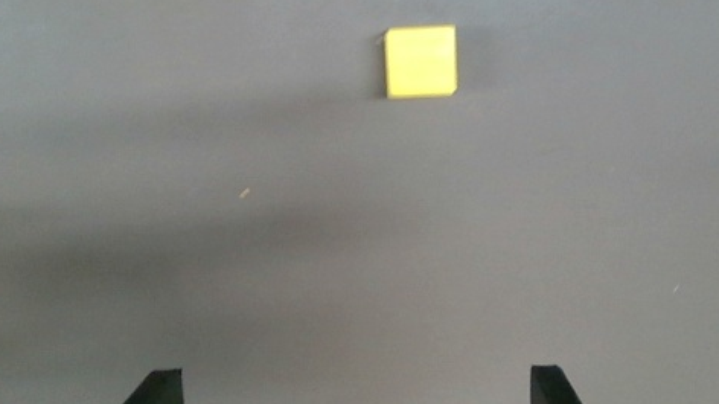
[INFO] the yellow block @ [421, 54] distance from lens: 0.441 m.
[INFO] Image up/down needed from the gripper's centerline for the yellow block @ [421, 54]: Up.
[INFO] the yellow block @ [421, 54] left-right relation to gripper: Right.
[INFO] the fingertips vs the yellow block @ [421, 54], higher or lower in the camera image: Lower.
